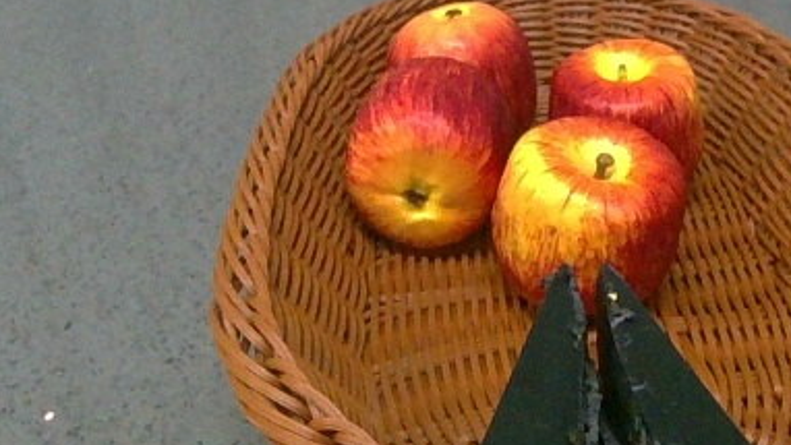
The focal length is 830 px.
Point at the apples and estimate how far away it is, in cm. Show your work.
Position in the image: (593, 197)
Edges: (496, 198), (680, 225)
Size in pixels = sqrt((680 - 496)^2 + (225 - 198)^2) = 186 px
Actual size: about 6.4 cm
Distance from the camera = focal length * actual size / size in pixels = 830 * 6.4 / 186 = 28.6 cm
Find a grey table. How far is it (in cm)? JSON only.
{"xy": [42, 220], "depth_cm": 36.9}
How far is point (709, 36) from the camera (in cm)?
42.3
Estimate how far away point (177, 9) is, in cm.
59.1
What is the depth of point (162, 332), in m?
0.31
